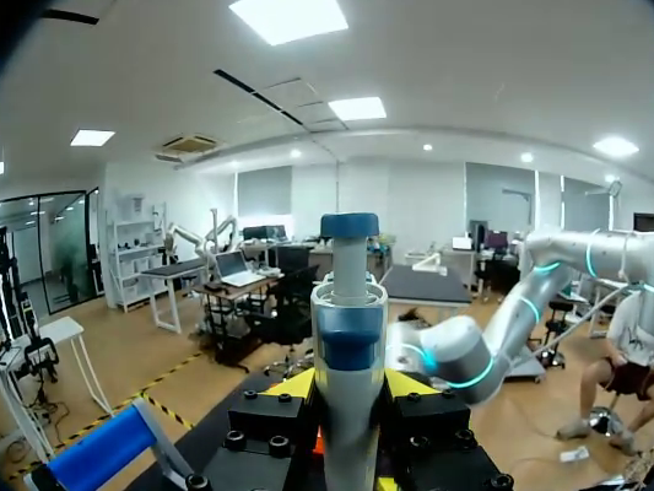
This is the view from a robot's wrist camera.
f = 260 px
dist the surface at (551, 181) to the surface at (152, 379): 7.23m
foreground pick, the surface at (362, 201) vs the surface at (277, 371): the surface at (277, 371)
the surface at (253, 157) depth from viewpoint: 4.65m
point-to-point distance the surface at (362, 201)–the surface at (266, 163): 2.18m
